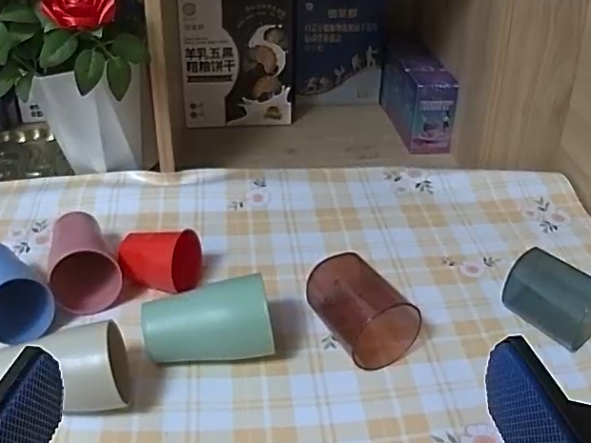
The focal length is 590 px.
Q1. Suppose a detector swapped the horizontal pixel positions of the brown cup near column 362, row 311 and the grey-green cup near column 556, row 298, with x growing rightward. Would the x-value it gives the brown cup near column 362, row 311 be too small or too large? Return JSON.
A1. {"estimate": "too large"}

Q2. Would sliding the brown cup near column 362, row 311 leftward in the image start closing the horizontal gap to the grey-green cup near column 556, row 298? Return JSON.
A2. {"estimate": "no"}

